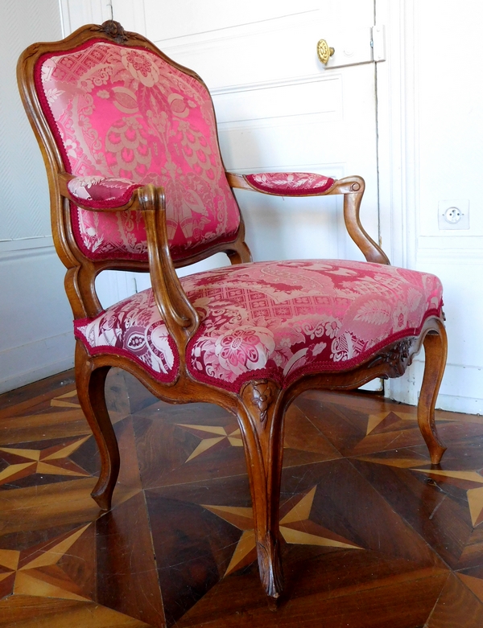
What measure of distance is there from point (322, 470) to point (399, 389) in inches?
19.5

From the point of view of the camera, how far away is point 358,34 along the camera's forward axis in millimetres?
1587

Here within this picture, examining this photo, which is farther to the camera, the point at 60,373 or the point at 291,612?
the point at 60,373

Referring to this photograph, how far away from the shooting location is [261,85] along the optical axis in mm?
1770

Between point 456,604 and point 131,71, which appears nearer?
point 456,604

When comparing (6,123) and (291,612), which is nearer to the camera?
(291,612)

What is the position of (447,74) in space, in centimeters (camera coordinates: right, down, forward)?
(55, -64, 150)

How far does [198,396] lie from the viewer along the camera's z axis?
3.01 ft

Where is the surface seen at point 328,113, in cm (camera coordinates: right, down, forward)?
(26, -60, 170)

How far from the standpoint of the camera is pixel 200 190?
4.31 feet

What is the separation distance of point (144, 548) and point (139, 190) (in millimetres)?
684

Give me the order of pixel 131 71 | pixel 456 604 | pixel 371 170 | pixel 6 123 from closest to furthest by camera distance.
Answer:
pixel 456 604, pixel 131 71, pixel 371 170, pixel 6 123

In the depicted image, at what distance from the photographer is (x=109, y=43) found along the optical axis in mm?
1286

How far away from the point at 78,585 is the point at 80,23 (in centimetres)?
199

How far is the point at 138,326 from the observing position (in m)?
0.97

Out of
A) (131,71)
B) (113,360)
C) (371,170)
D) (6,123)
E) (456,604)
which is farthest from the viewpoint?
(6,123)

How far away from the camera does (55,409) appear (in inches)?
72.6

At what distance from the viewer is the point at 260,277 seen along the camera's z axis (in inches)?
41.0

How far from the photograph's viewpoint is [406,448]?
1430mm

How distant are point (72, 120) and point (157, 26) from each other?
998 mm

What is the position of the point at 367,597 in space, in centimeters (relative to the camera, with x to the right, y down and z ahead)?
(21, 47, 93)

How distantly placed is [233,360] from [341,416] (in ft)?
2.99

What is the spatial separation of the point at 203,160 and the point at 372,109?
0.59 metres
